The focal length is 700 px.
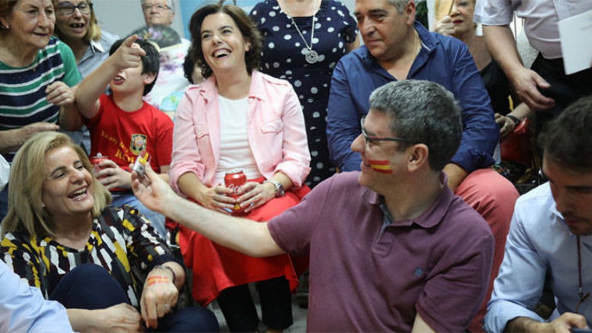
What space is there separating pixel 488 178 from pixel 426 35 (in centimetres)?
64

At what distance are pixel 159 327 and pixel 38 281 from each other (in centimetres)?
41

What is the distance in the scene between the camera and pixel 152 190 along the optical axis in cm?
203

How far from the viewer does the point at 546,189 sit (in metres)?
1.87

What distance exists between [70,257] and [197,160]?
0.68m

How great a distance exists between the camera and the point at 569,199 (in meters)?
1.67

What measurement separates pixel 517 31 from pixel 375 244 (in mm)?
2207

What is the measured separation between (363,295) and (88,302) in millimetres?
891

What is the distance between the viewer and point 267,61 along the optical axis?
3.17 metres

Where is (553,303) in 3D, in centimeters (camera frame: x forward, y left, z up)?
(205, -76, -40)

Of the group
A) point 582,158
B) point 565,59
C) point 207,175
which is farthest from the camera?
point 207,175

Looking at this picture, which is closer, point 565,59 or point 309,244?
point 309,244

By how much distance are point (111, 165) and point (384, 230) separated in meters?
1.47

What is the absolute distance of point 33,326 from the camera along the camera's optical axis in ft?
5.82

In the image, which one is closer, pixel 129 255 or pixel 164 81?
pixel 129 255

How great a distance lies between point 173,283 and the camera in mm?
2283

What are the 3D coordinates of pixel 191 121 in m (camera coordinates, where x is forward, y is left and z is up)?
(2.85, 0.43, 0.18)

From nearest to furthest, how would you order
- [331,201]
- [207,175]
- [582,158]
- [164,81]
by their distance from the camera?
1. [582,158]
2. [331,201]
3. [207,175]
4. [164,81]

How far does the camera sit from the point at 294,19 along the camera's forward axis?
10.4 ft

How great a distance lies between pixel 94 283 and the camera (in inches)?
85.7

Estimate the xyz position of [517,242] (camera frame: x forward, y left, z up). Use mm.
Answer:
(1889, -601, -206)

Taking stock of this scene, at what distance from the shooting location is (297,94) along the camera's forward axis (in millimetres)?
3146

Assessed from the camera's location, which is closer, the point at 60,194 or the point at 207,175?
the point at 60,194
